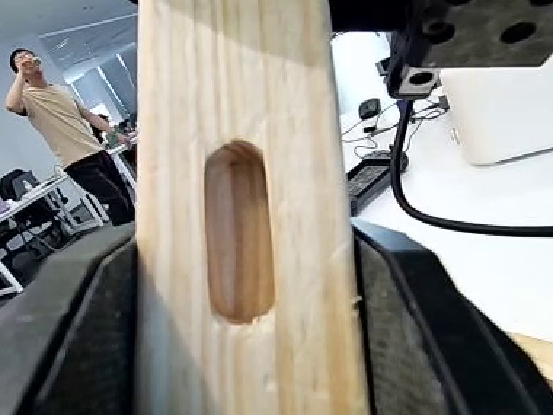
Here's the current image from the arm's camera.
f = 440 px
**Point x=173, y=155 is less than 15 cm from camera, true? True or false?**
True.

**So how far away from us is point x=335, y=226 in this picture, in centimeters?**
8.4 cm.

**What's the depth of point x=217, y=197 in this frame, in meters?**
0.092 m.

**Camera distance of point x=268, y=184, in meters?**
0.088 m.

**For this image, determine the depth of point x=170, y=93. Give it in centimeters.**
9.5 cm.

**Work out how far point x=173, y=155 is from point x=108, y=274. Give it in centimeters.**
3.0 cm.

